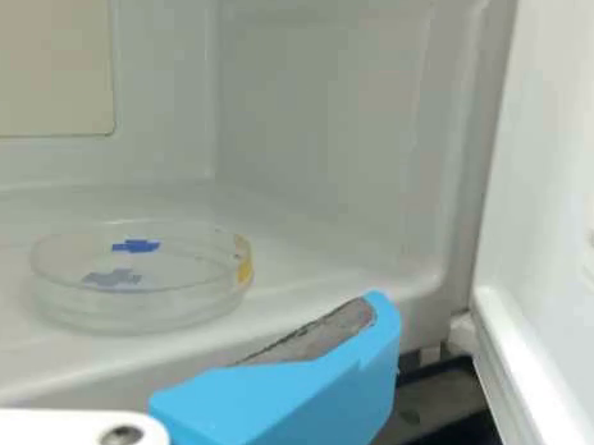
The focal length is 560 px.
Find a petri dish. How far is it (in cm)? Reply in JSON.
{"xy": [131, 278], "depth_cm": 24.8}
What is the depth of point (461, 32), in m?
0.262
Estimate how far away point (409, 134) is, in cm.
29.8
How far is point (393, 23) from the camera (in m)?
0.300
